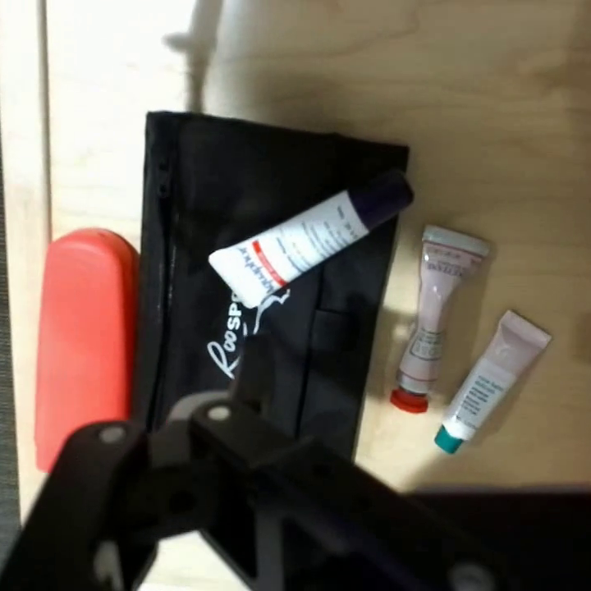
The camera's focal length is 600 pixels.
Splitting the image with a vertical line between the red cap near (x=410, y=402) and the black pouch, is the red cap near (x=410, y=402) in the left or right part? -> right
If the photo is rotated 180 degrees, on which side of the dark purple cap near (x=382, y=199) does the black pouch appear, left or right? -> right
